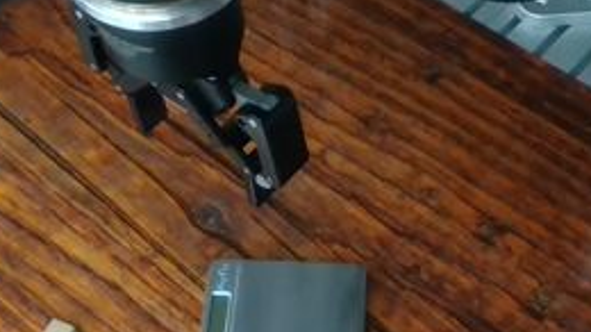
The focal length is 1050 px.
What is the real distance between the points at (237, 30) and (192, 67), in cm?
3.1
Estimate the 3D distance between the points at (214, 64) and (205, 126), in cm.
4.9
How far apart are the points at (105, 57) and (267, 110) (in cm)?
13.5
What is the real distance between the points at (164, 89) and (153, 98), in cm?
6.1
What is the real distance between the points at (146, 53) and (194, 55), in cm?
2.3
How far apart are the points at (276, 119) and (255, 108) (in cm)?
1.5
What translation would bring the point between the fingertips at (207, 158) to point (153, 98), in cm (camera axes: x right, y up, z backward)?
-3.3, 3.6, 0.4
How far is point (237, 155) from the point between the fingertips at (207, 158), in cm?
6.8
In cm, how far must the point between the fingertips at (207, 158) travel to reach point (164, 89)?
7.1
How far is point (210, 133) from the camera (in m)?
0.575
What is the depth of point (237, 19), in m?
0.534
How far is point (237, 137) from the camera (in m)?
0.579
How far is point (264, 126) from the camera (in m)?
0.542
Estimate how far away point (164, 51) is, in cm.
51.2
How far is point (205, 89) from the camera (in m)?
0.553
